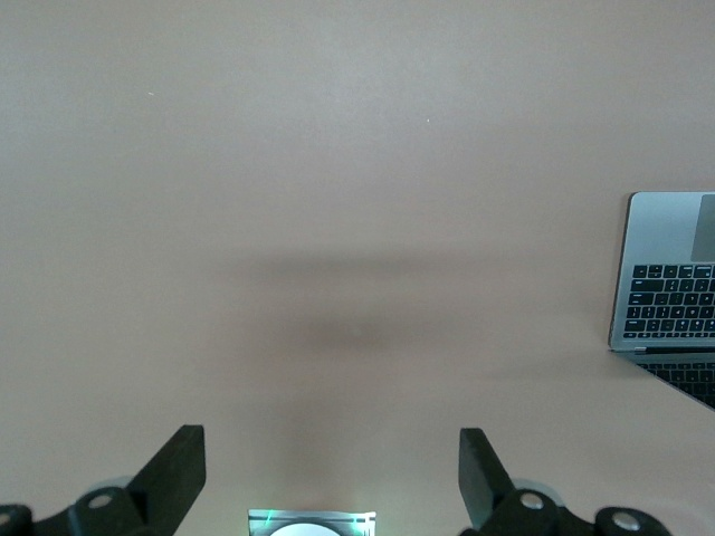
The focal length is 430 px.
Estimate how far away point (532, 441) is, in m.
0.62
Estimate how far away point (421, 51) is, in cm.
49.0
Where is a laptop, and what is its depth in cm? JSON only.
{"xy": [664, 304], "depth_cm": 55.6}
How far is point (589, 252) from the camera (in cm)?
54.7
